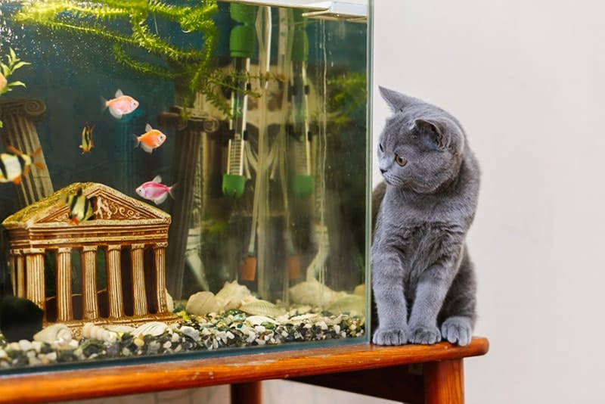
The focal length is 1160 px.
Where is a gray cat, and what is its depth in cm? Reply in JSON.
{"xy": [424, 228], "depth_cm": 137.8}
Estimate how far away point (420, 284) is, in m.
1.394
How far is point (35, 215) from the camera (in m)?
1.225
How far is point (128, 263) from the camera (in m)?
1.273
